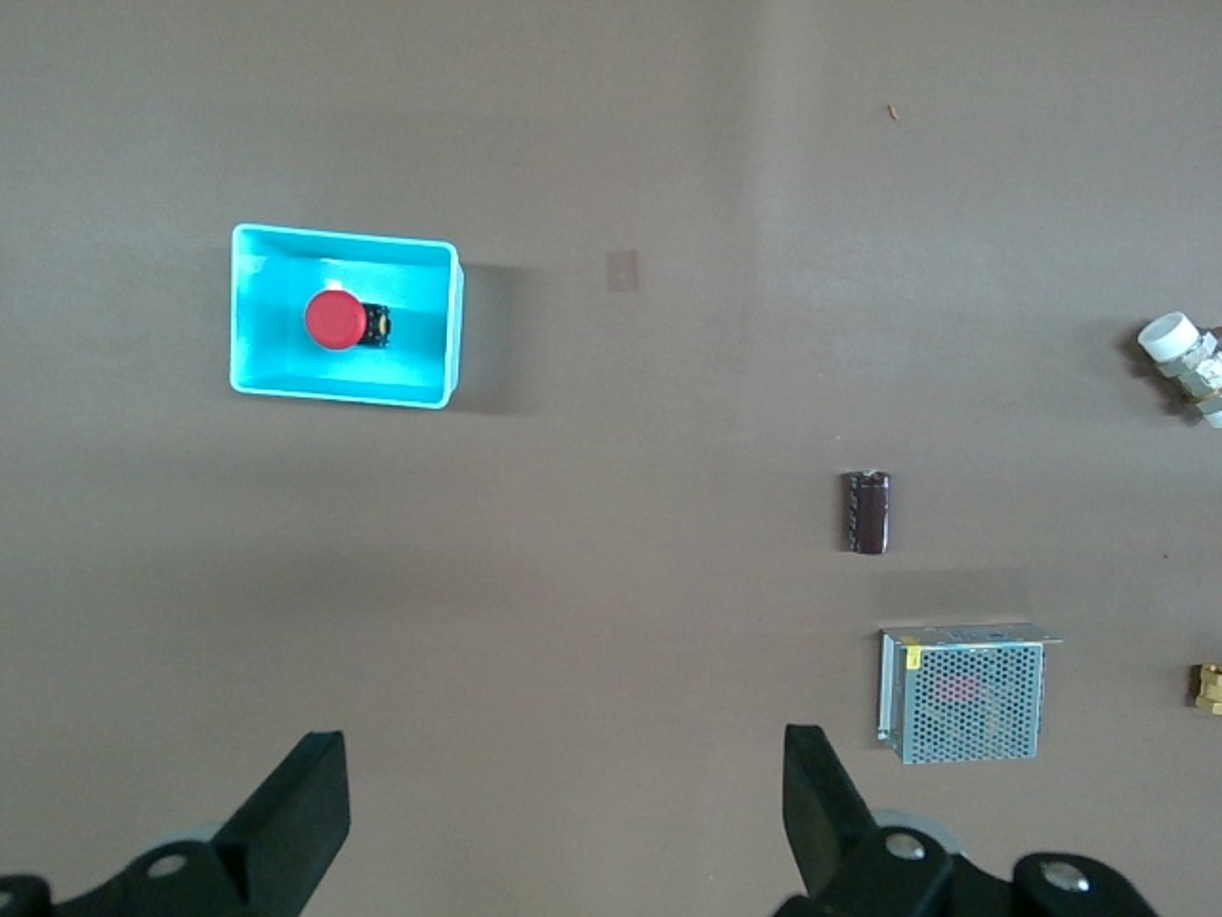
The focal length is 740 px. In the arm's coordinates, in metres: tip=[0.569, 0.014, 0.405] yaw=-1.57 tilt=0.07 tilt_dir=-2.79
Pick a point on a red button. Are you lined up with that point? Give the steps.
Red button: pixel (337, 319)
Going straight down, the gripper lands at: (590, 463)
Gap right in the image: about -0.161 m
Gap up in the image: about 0.109 m
Image right, in the arm's axes = (cos(yaw), sin(yaw)) = (cos(-1.57), sin(-1.57)) = (0.001, -1.000)
Image up, in the arm's axes = (-sin(yaw), cos(yaw)) = (1.000, 0.001)
Move = gap right * image right + gap up * image up = -0.161 * (0.001, -1.000) + 0.109 * (1.000, 0.001) = (0.109, 0.161) m
Target = tip + move = (0.569, 0.014) + (0.109, 0.161) = (0.678, 0.175) m
Distance to move = sqrt(0.109^2 + 0.161^2) = 0.194 m
Lined up (within 0.02 m)? 0.194 >= 0.02, so no
